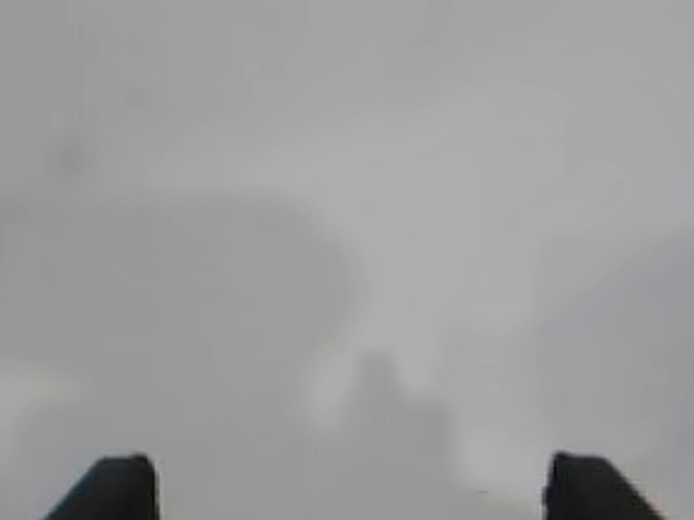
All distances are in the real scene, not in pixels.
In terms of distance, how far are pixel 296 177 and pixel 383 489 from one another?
0.228ft

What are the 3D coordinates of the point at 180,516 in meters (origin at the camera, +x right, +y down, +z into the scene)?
(-0.035, 0.054, 0.263)

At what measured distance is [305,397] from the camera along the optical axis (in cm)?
26.6

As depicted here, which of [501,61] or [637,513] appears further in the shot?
[501,61]

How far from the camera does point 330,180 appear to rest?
27.2cm

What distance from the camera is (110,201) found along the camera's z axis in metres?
0.271

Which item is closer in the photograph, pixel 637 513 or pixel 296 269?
pixel 637 513

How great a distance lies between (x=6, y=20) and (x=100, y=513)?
0.206m

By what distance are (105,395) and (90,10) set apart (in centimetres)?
8.9

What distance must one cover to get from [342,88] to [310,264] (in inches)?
1.56

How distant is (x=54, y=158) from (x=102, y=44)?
1.19 inches

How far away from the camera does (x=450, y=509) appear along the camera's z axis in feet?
0.865

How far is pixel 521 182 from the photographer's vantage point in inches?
10.71

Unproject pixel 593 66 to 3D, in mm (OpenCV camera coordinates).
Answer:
(54, -43, 275)

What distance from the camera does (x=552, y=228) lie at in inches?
10.67

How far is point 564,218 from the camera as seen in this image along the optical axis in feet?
0.890

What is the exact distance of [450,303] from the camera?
269 millimetres

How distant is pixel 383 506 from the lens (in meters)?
0.264

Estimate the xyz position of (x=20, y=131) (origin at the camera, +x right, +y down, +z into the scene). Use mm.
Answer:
(-71, -28, 275)

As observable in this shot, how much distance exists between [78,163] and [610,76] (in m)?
0.118

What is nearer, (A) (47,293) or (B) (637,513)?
(B) (637,513)
